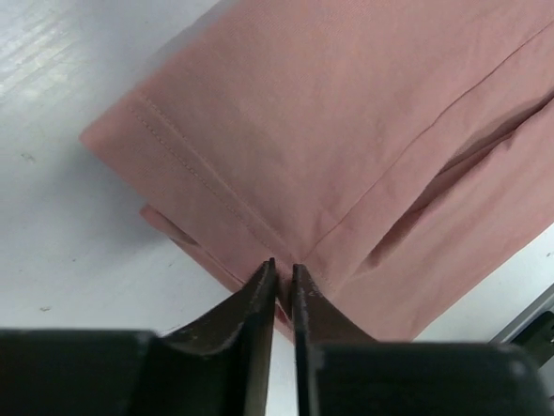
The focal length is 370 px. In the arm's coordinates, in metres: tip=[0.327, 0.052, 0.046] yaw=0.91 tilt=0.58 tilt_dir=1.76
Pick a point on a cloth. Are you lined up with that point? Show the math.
Cloth: pixel (387, 145)
Going straight down, the gripper lands at: (267, 246)
Gap right in the picture ≈ 0.065 m
Gap up in the picture ≈ 0.039 m
Picture right, in the arm's axes = (cos(yaw), sin(yaw)) = (cos(0.91), sin(0.91)) = (0.614, 0.790)
Picture up, in the arm's axes = (-sin(yaw), cos(yaw)) = (-0.790, 0.614)
Move = gap right * picture right + gap up * picture up = 0.065 * (0.614, 0.790) + 0.039 * (-0.790, 0.614) = (0.009, 0.075) m
Goal = tip + move = (0.327, 0.052) + (0.009, 0.075) = (0.336, 0.127) m
Distance to move = sqrt(0.009^2 + 0.075^2) = 0.076 m
Lined up (within 0.02 m)? 0.076 >= 0.02, so no
